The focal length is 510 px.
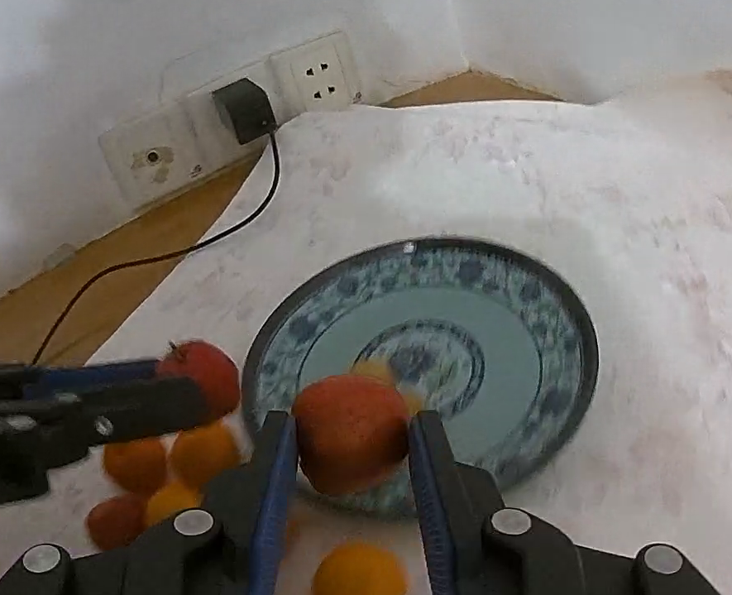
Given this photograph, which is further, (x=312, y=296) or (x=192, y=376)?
(x=312, y=296)

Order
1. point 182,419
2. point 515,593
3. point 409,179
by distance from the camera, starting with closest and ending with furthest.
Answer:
point 515,593 → point 182,419 → point 409,179

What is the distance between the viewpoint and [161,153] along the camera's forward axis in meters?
0.46

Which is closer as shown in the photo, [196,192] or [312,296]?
[312,296]

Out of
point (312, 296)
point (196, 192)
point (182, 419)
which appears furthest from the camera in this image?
point (196, 192)

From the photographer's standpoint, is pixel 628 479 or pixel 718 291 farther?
pixel 718 291

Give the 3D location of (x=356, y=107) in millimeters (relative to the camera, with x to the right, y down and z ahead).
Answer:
(-10, -201, 517)

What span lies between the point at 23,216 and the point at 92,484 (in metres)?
0.32

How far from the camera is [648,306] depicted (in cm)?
25.1

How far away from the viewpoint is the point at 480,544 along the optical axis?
76mm

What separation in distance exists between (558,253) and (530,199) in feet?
0.21

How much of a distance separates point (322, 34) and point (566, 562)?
1.705 feet

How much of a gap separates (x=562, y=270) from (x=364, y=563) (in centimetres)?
20.4

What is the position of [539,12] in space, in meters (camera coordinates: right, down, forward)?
(0.171, -0.276, 0.421)

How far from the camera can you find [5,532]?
0.23m

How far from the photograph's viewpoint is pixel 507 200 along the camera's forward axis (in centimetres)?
35.2

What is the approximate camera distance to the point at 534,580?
0.06m

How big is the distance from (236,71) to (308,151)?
4.80 inches

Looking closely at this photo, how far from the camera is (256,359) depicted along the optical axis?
0.27 metres

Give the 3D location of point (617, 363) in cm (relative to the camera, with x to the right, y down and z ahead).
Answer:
(12.5, 3.3, 23.1)

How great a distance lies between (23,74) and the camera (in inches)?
14.10

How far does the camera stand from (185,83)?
442mm

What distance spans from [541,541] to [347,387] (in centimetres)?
6.7
